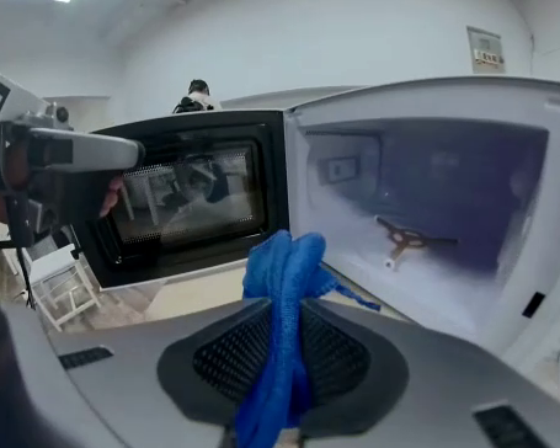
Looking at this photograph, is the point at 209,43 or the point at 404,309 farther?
the point at 209,43

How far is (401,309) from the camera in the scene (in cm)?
18.9

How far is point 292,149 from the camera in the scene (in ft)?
0.90

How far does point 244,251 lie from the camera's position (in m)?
0.32

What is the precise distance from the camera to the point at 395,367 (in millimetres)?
46

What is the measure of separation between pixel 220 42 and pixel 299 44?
915 millimetres

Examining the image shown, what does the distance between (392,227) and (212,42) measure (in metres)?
2.55

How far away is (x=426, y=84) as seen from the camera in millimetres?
98

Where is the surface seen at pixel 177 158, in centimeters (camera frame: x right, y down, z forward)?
(-14.4, -9.0, 23.3)

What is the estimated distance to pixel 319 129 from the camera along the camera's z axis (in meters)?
0.27

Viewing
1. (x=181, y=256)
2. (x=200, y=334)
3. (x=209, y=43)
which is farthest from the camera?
(x=209, y=43)

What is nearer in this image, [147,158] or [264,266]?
[264,266]

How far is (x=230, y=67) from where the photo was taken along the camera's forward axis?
158.4cm

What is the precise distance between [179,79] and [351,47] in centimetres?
204.0

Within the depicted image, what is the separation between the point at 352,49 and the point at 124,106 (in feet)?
10.90

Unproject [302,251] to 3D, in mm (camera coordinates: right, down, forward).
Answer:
(15, 19, 126)

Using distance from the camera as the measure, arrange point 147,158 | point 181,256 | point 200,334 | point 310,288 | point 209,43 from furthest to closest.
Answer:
point 209,43, point 181,256, point 147,158, point 310,288, point 200,334

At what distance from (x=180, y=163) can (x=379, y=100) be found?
25.8 cm

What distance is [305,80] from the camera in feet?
4.83

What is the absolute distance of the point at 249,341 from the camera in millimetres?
87

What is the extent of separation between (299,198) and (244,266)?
0.15 meters

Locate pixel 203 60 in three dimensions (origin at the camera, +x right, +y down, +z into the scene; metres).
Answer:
(-0.907, -1.867, 1.615)

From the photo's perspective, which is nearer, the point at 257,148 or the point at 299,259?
the point at 299,259
